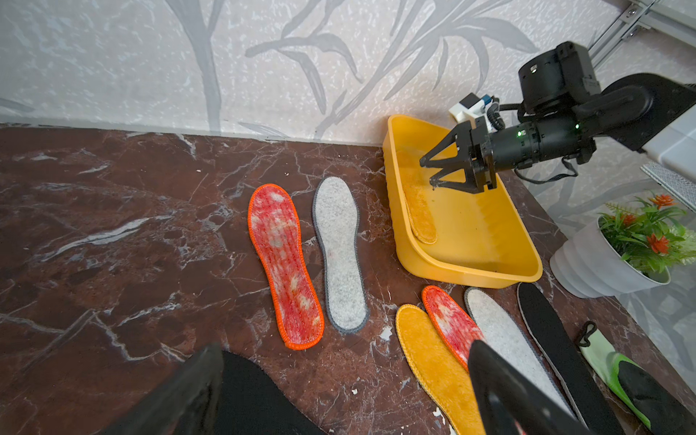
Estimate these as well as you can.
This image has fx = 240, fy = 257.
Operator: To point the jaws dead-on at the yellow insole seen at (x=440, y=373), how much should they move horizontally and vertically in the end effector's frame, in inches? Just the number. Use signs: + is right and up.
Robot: +4.8, -8.8
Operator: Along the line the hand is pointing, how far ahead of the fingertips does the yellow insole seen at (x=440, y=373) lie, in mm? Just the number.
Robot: 132
